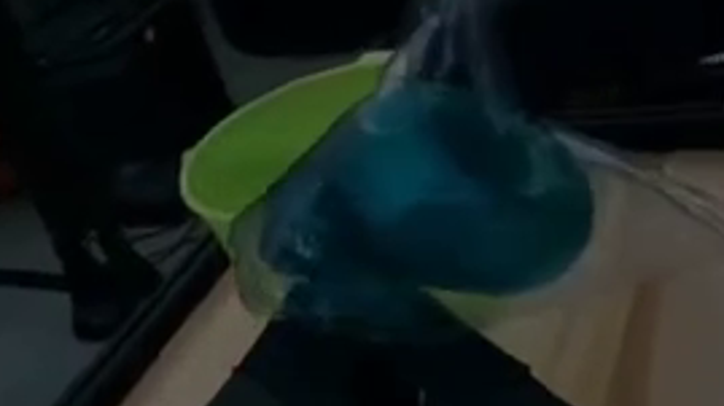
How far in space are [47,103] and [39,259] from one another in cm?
69.4

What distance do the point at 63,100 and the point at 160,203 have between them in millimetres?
423

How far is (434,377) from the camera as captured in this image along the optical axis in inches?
3.09

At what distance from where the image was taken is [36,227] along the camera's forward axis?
2.656m

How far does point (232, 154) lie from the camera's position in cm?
44.8

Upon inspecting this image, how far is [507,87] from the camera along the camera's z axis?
0.084 m

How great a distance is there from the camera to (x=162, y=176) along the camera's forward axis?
2472 mm

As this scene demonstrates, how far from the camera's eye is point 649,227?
1.557 feet

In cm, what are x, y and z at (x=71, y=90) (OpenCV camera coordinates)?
(-73.7, -28.6, 214.9)

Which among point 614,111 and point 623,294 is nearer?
point 623,294

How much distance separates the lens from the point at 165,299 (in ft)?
1.730

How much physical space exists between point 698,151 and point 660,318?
0.144m

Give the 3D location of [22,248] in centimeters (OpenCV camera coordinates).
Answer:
(-101.9, 13.8, 255.5)

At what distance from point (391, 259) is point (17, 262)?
2619 millimetres

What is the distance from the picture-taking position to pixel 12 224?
2724mm

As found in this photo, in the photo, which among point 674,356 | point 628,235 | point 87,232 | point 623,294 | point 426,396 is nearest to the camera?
point 426,396

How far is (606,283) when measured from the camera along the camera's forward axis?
446 millimetres

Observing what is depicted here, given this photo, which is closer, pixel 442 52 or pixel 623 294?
pixel 442 52

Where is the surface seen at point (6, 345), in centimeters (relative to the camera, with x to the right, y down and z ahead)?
(-89.2, 35.8, 214.1)

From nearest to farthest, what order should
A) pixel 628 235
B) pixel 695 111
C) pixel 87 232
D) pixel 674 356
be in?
pixel 674 356 < pixel 628 235 < pixel 695 111 < pixel 87 232

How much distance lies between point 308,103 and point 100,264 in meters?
1.797
